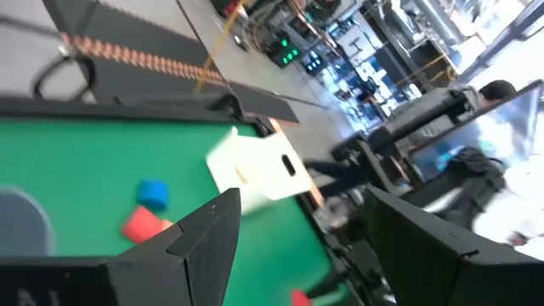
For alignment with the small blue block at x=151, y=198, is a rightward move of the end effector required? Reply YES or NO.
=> NO
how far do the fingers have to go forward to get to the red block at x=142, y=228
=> 16.4cm
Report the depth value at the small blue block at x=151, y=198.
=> 34.0cm
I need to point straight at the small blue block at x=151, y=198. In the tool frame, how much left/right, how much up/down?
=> 16.3cm left, 11.1cm down
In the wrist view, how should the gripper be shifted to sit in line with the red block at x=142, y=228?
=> 15.8cm left, 12.6cm down
